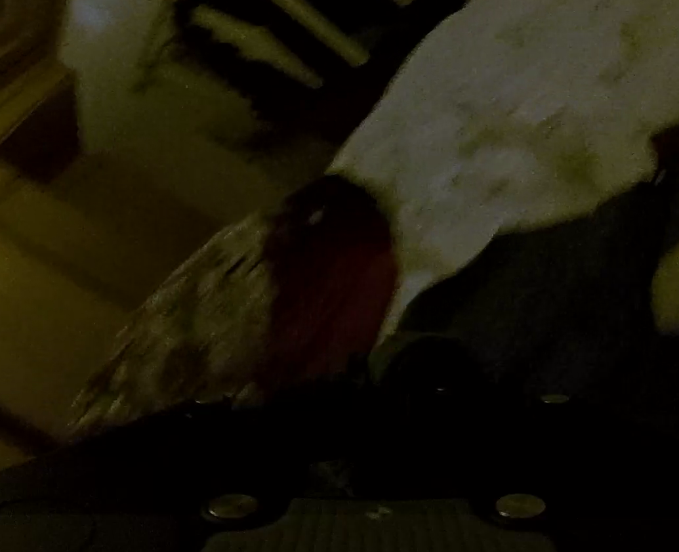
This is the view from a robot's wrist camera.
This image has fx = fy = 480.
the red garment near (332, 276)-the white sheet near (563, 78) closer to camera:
the white sheet
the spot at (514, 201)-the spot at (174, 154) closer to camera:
the spot at (514, 201)
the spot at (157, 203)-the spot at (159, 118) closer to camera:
the spot at (159, 118)
